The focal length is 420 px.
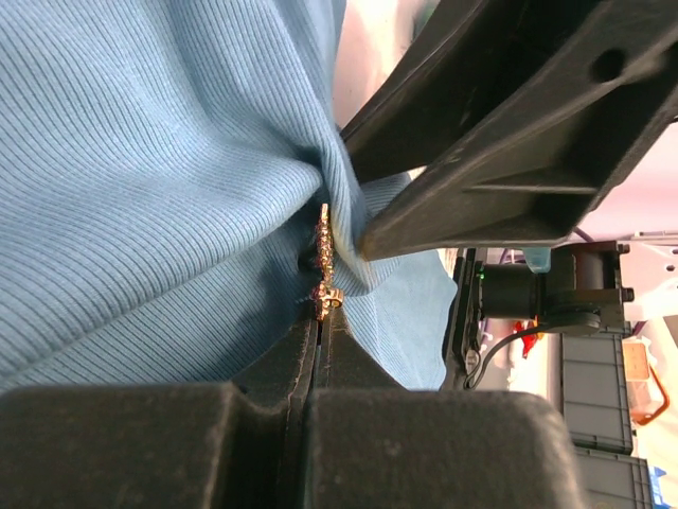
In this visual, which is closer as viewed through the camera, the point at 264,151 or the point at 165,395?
the point at 165,395

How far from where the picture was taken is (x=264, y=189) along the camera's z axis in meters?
0.102

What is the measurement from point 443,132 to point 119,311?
0.128 m

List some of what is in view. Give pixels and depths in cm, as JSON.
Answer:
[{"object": "fabric", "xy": [159, 191], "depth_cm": 9.3}]

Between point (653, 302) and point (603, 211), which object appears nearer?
point (653, 302)

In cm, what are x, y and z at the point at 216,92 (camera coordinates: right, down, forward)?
(-3.2, -4.3, 10.6)

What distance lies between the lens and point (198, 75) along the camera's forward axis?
0.103 meters

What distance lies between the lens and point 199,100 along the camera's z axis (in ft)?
0.350

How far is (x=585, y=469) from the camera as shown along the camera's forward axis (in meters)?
1.922

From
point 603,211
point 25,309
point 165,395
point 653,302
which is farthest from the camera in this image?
point 603,211

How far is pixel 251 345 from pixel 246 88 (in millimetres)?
73

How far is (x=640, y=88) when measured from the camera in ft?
0.376

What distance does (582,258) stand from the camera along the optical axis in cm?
40.2

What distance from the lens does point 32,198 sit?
0.239ft

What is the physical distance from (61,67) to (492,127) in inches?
4.03

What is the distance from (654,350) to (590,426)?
56.2 centimetres

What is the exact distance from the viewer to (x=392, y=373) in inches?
9.70

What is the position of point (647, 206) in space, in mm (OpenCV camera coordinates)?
(479, -83, 642)
